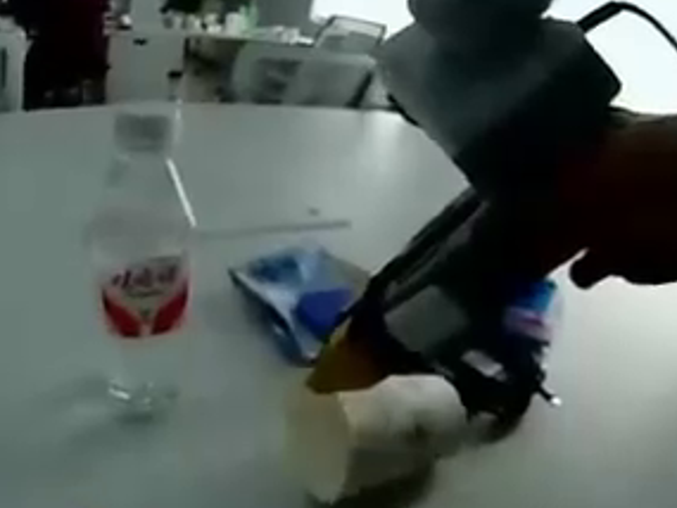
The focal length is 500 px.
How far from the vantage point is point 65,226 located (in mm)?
510

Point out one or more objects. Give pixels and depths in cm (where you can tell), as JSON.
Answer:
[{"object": "white paper cup", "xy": [371, 433], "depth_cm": 23.7}, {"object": "blue packet", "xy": [300, 290], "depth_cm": 42.8}, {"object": "clear water bottle", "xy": [141, 278]}]

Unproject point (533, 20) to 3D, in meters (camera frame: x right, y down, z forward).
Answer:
(0.065, -0.082, 0.151)

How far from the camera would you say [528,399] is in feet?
1.163

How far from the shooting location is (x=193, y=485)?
0.879 ft

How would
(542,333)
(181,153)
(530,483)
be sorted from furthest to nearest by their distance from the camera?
(181,153)
(542,333)
(530,483)

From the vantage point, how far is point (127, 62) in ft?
10.194

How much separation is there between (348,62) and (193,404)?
3.998 ft

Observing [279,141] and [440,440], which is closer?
[440,440]

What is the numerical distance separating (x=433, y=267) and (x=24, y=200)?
576mm

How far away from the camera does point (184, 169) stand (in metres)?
0.686

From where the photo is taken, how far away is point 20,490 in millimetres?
235

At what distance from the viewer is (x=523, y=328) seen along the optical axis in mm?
428

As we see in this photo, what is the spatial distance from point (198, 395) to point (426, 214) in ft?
1.364

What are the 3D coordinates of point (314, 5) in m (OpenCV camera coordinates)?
(-0.258, -2.277, 4.238)

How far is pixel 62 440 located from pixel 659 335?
0.574 meters

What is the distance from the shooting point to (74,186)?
1.976ft

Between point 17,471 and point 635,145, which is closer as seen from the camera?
point 635,145
